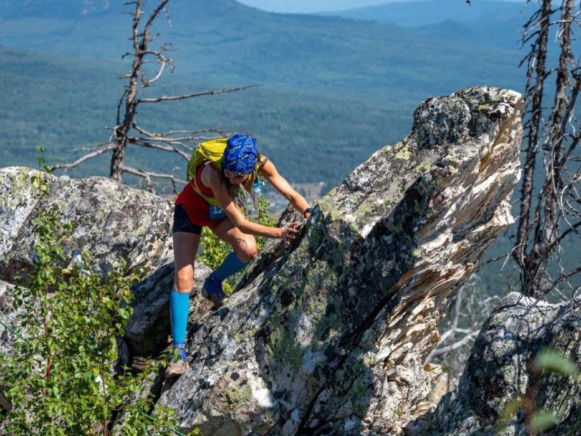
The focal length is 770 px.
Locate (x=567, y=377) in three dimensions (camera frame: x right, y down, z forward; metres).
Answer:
(2.44, 1.40, 6.85)

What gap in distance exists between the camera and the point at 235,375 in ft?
27.5

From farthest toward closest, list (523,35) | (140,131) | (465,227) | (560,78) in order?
(140,131) > (560,78) > (523,35) > (465,227)

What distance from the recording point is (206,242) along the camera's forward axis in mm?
11374

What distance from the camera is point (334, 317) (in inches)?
326

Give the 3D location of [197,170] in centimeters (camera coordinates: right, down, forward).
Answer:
(-107, -54, 880)

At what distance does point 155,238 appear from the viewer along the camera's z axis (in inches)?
421

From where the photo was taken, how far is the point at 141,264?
1044 cm

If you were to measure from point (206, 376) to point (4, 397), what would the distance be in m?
2.66

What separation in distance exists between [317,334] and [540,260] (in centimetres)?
267

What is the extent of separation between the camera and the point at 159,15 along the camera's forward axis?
22.7 meters

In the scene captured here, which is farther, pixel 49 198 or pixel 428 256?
pixel 49 198

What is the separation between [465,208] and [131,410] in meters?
3.87

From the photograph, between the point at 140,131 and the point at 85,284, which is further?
the point at 140,131

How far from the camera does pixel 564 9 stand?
12465 mm

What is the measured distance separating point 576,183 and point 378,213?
6.71 feet

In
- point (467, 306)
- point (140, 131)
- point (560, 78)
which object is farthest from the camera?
point (467, 306)

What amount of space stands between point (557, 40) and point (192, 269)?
227 inches

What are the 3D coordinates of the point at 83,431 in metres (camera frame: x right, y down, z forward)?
(-1.94, 2.00, 7.16)

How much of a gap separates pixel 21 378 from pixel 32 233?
10.7ft

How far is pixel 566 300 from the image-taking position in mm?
7691

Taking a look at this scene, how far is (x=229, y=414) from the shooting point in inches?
323
